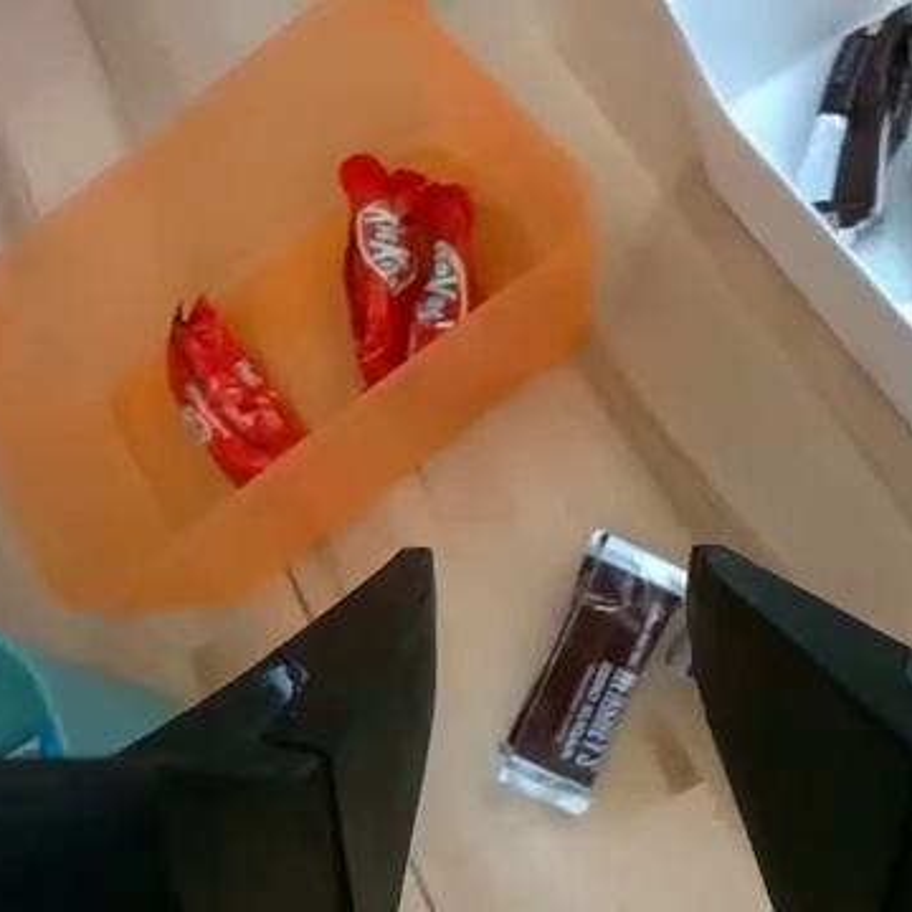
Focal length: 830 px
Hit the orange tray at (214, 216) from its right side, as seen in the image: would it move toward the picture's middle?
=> No
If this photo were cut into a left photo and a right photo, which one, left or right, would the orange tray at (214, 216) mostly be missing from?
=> Right
